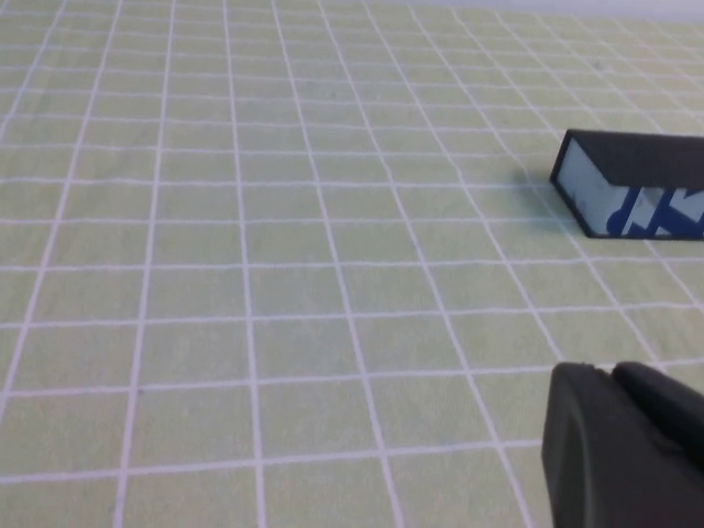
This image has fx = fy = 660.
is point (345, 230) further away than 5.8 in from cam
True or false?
true
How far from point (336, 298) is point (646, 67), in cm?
That's roughly 45.3 cm.
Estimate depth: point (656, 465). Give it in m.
I'd say 0.077 m.
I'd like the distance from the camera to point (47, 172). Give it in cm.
I'd say 37.9 cm.
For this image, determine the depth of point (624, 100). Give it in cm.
54.5 cm, roughly.
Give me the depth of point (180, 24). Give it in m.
Point (180, 24) sits about 0.594 m away.
